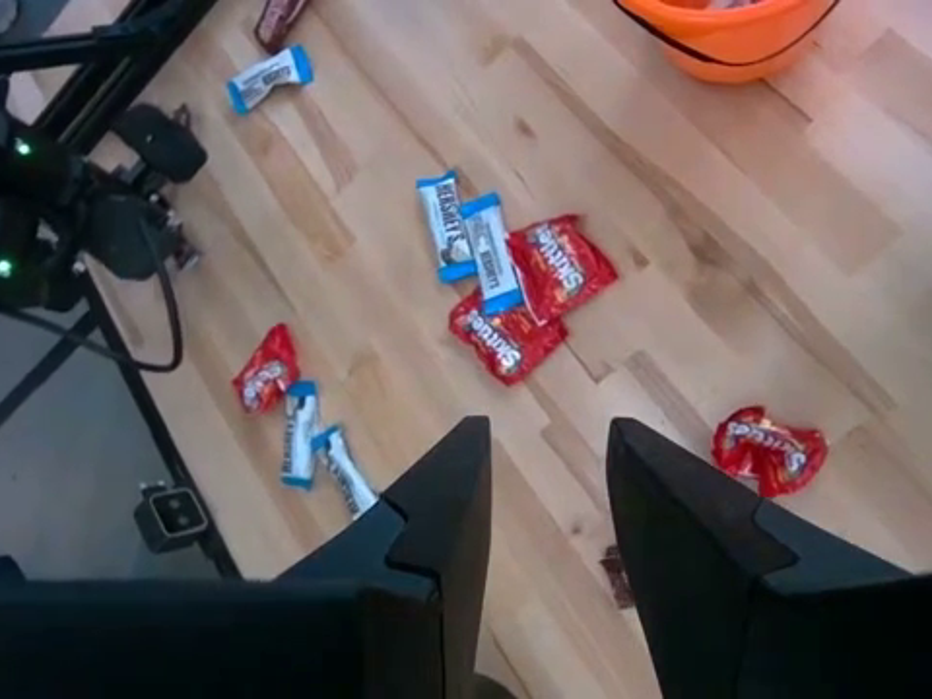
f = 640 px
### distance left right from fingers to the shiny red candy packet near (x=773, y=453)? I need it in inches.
6.3 inches right.

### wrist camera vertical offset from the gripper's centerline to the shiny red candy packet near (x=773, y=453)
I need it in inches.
5.9 inches down.

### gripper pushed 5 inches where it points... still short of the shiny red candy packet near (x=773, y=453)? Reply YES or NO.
YES.

